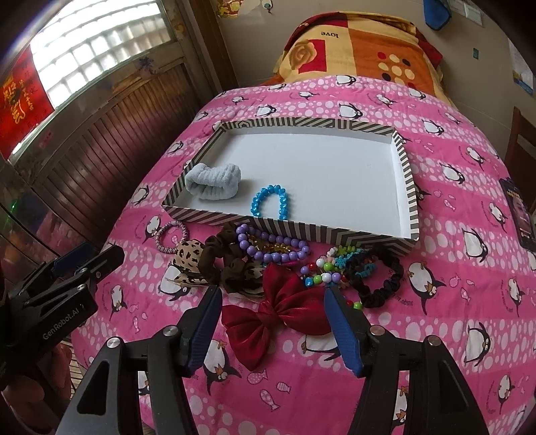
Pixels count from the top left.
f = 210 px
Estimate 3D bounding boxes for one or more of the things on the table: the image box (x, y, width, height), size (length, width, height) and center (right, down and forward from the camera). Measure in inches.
1. black scrunchie: [343, 245, 61, 63], [2.6, 2.1, 1.1], [4.2, 2.1, 6.9] in
2. white striped box: [162, 117, 257, 138], [14.4, 9.6, 1.2], [1.8, -3.1, 11.3] in
3. dark brown scrunchie: [198, 223, 64, 70], [2.7, 2.0, 1.6], [-1.7, 1.9, 8.3] in
4. colorful bead bracelet: [300, 257, 48, 30], [1.7, 1.1, 0.7], [2.2, 2.1, 7.7] in

